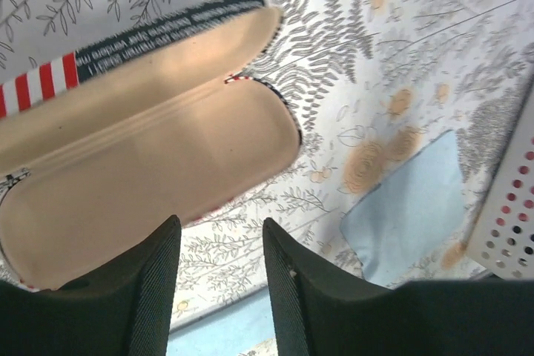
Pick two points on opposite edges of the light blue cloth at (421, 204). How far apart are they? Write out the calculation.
Physical span ≈ 13.2 cm
Opposite edges: (357, 255), (460, 174)
Span in the image = sqrt((460 - 357)^2 + (255 - 174)^2) = 131 px
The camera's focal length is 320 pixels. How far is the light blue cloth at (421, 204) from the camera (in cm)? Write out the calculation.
Distance = focal length * physical span / span in the image = 320 * 13.2 / 131 = 32.2 cm
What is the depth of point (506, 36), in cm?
25.9
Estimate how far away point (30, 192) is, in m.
0.16
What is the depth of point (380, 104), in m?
0.24
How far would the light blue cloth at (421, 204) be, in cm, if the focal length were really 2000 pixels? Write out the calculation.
Distance = focal length * physical span / span in the image = 2000 * 13.2 / 131 = 201.5 cm
